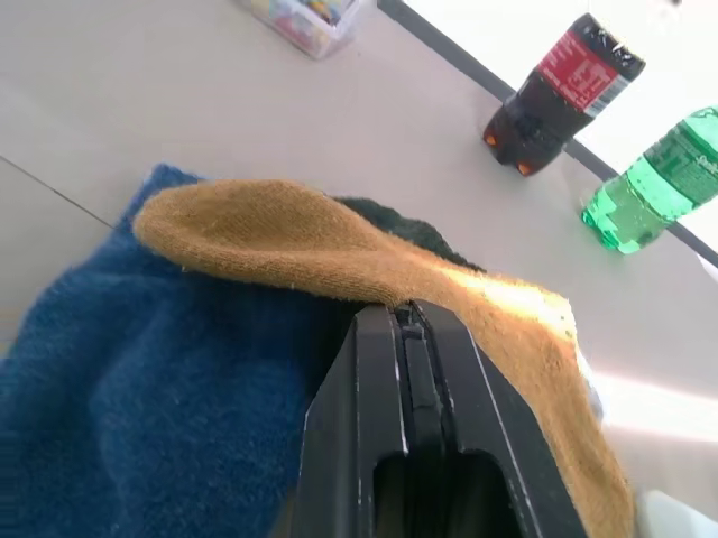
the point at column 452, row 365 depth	6.8 cm
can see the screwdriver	0
